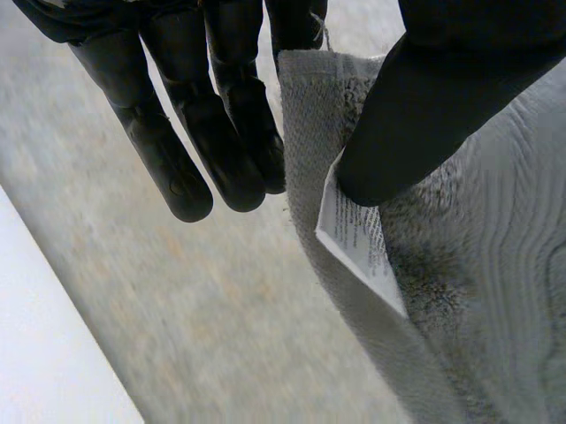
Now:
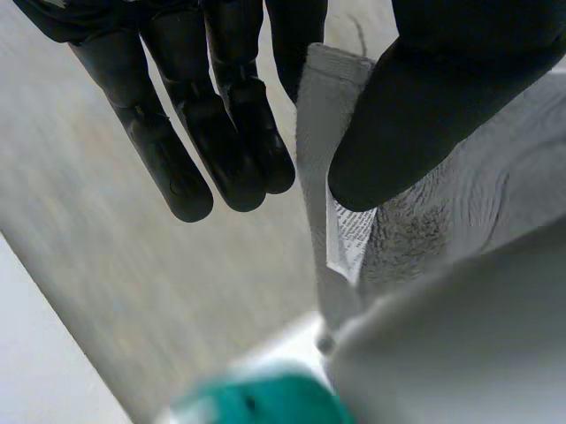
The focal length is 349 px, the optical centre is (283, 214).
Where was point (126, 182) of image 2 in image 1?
[229, 359]
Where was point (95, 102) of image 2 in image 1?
[204, 297]
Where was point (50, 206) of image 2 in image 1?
[172, 383]
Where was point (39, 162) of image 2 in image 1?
[163, 348]
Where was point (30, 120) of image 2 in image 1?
[157, 315]
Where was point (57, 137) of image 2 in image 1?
[177, 327]
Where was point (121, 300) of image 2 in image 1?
out of view
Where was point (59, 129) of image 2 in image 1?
[178, 320]
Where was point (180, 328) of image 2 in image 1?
out of view
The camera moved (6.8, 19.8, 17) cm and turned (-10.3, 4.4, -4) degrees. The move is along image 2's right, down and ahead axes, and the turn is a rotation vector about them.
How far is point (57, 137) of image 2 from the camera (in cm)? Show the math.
In image 1: (177, 327)
Lens distortion: small
With the camera's turn undone = (177, 327) rotated by (10.3, -4.4, 4) degrees = (146, 255)
Disparity in y = 255 - 137 = 118 px
Pixels from centre = 255 - 214 = 41 px
Depth = (focal length * move down - pixels from centre * move ahead) / disparity = (349 * 19.8 - 41 * 17) / 118 = (6910.2 - 697) / 118 = 6213.2 / 118 = 52.7 cm
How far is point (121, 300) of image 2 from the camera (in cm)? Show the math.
In image 1: out of view, so can't triangulate
Estimated depth ≈ 52.7 cm
